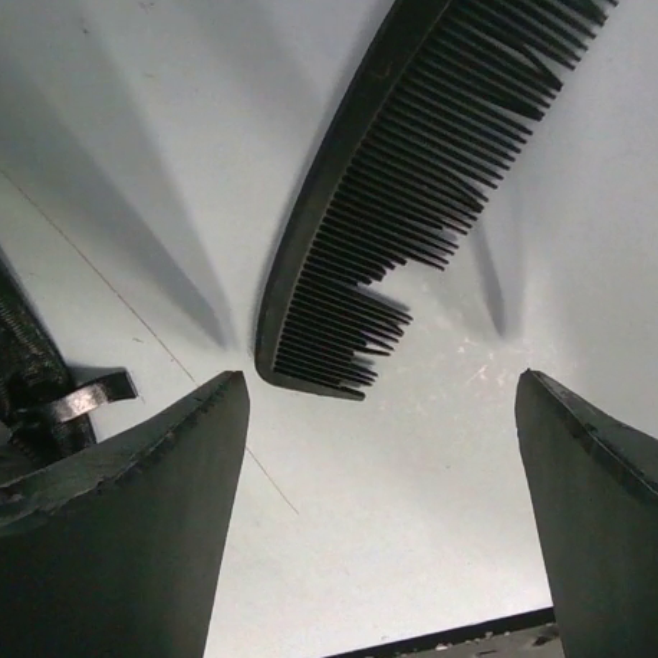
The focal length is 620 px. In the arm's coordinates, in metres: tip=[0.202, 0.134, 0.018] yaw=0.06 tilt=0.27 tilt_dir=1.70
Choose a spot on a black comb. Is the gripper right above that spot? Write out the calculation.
Black comb: at (487, 26)
Where the gripper would land: (383, 358)
Gap right in the picture ~ 0.019 m
Gap up in the picture ~ 0.079 m
Picture right, in the arm's axes = (cos(yaw), sin(yaw)) = (cos(0.06), sin(0.06)) = (0.998, 0.060)
Picture up, in the arm's axes = (-sin(yaw), cos(yaw)) = (-0.060, 0.998)
Move = gap right * picture right + gap up * picture up = 0.019 * (0.998, 0.060) + 0.079 * (-0.060, 0.998) = (0.014, 0.080) m
New position = tip + move = (0.202, 0.134) + (0.014, 0.080) = (0.216, 0.214) m
Distance to move = sqrt(0.014**2 + 0.080**2) = 0.081 m
Lined up (within 0.02 m)? 0.081 >= 0.02, so no
